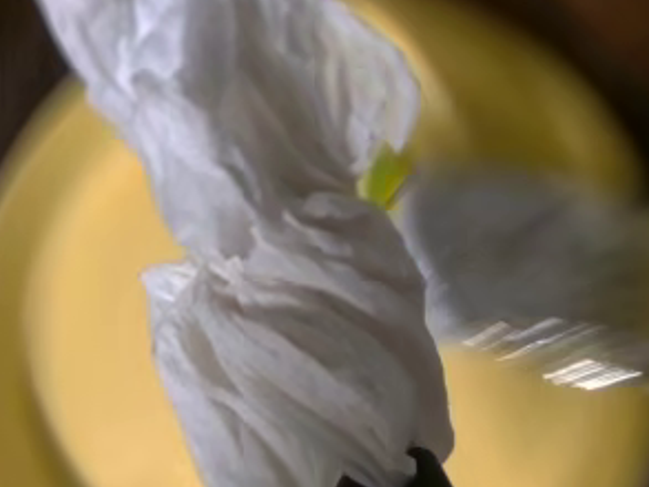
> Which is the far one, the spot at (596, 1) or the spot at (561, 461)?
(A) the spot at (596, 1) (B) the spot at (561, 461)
A
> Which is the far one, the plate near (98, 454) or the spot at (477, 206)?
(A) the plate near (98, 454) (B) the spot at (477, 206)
A
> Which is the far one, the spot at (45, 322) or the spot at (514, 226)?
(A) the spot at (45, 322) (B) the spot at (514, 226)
A
